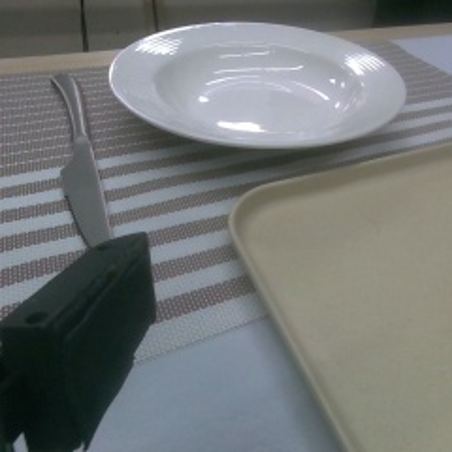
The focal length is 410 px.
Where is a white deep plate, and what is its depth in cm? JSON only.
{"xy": [258, 80], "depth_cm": 34.9}
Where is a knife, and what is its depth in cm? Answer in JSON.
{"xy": [83, 177], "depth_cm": 24.0}
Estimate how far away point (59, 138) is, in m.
0.273
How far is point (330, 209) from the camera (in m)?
0.238
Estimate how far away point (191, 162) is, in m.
0.266
